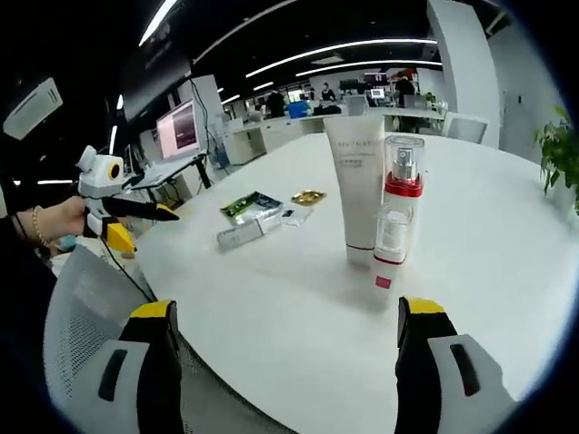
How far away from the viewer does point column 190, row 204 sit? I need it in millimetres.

600 millimetres

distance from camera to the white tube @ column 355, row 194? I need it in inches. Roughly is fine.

8 inches

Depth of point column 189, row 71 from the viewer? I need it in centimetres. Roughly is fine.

43 centimetres

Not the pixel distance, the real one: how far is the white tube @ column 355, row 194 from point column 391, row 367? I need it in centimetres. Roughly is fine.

19 centimetres

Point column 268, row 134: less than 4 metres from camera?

yes

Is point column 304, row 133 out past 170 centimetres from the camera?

yes

